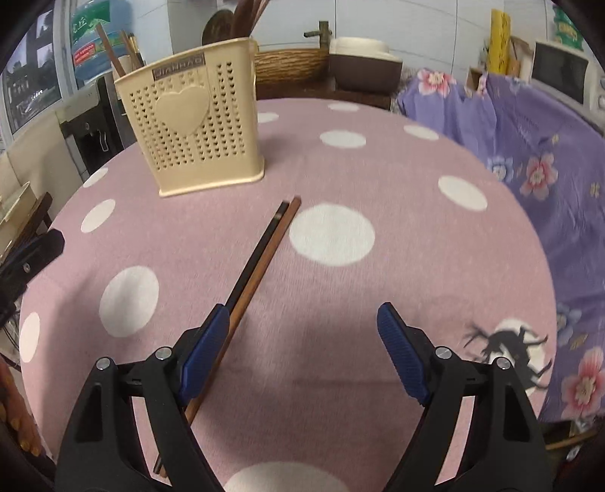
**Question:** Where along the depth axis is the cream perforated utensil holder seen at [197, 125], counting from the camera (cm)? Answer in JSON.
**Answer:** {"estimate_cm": 18.6}

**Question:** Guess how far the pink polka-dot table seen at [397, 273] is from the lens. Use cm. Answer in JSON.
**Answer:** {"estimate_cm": 16.2}

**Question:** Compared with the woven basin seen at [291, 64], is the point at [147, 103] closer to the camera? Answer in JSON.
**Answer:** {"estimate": true}

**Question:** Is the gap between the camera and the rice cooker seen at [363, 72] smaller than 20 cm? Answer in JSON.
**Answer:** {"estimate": false}

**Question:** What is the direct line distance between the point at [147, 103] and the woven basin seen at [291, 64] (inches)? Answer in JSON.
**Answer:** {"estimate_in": 25.1}

